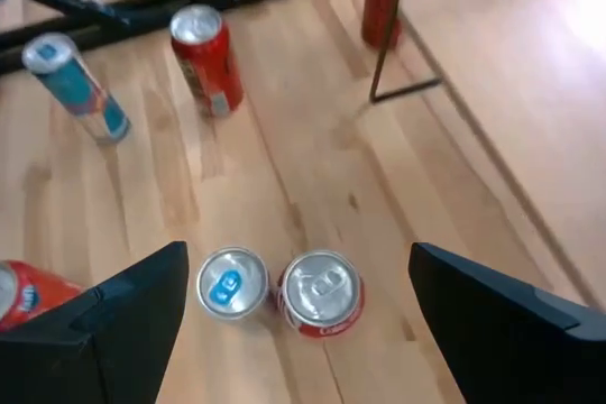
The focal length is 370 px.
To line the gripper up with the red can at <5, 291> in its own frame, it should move 0.219 metres left and 0.109 metres down.
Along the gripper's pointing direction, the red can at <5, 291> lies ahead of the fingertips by 0.142 metres.
